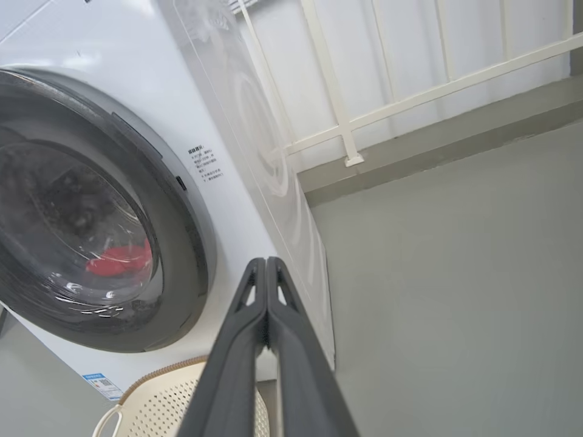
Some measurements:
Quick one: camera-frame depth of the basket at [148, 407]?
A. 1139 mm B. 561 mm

B

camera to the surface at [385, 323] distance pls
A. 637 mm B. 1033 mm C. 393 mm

A

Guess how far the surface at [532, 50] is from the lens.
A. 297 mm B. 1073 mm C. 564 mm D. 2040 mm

B

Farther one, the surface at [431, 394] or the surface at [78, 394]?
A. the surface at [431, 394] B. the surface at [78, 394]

B

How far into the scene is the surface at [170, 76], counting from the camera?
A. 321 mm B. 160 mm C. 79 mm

A

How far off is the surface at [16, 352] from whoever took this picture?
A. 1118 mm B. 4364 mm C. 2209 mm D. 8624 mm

A

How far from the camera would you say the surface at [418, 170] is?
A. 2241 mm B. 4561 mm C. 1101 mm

C

